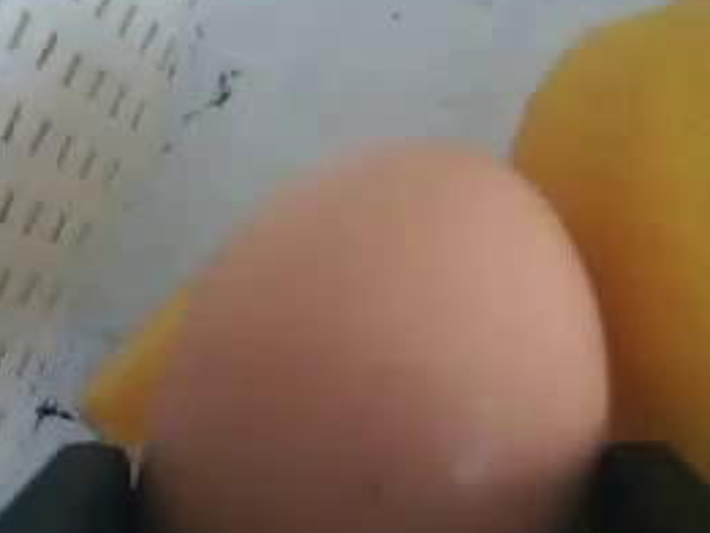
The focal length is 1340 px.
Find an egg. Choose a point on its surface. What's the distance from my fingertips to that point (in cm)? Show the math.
Where the fingertips would meet: at (350, 525), depth ≈ 12.0 cm
Egg: at (376, 363), depth ≈ 10.5 cm
Ahead = object depth − fingertip depth = 10.5 − 12.0 = -1.5 cm
Right of the fingertips ≈ 0.2 cm
Down from the fingertips ≈ -1.7 cm
Straight-line distance = √(ahead² + right² + down²) = √((-1.5)² + 0.2² + (-1.7)²) = 2.3 cm
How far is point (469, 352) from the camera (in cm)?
10.6
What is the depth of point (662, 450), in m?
0.116
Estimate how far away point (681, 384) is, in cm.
13.0
